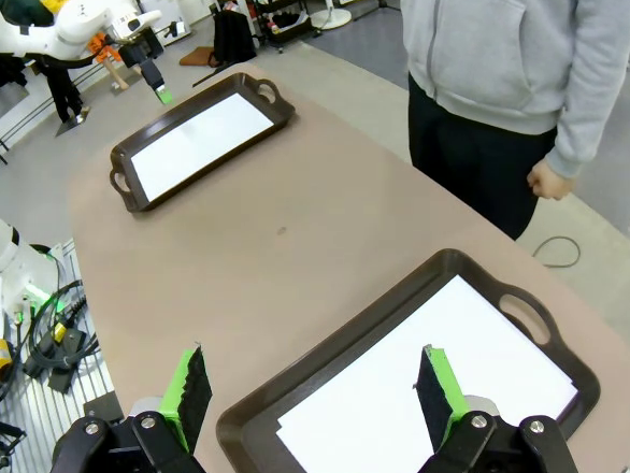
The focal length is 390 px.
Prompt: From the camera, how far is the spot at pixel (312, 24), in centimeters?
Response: 300.6 cm.

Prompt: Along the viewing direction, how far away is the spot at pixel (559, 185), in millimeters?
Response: 583 mm.

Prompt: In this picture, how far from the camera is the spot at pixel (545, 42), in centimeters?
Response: 43.9 cm.

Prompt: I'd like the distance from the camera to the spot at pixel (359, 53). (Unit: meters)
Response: 2.638 m.

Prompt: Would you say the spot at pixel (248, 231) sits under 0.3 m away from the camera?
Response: No.

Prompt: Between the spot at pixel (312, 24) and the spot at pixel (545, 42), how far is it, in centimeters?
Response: 301.9 cm.

